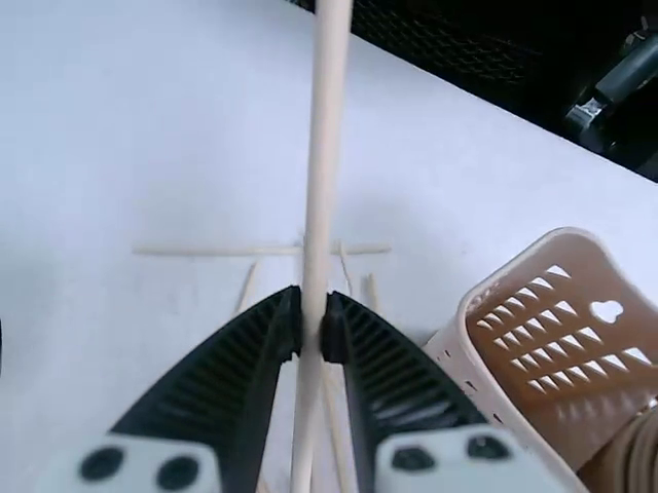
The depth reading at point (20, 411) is 30 centimeters.
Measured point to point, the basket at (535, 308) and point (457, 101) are 25 centimeters apart.
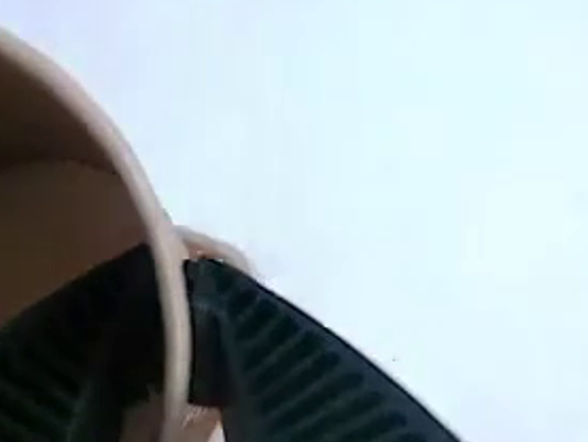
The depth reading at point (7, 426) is 10 centimeters.
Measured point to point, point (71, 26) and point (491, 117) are 19 centimeters apart.
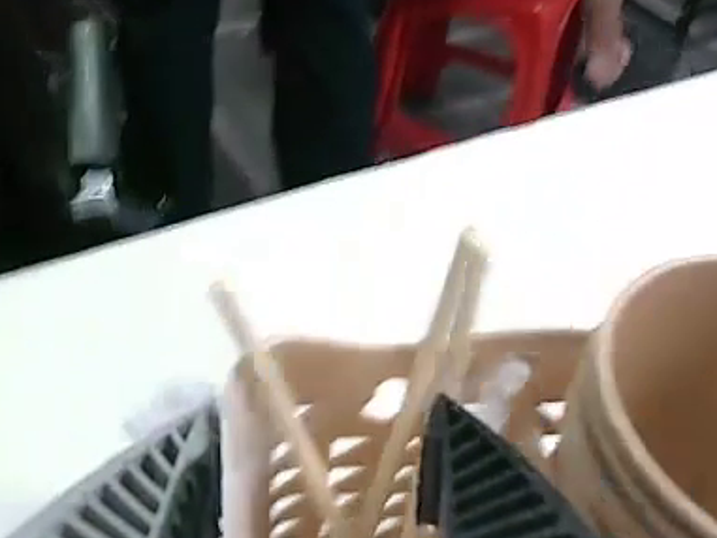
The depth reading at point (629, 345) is 20 centimeters.
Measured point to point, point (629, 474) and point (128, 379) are 26 centimeters apart.
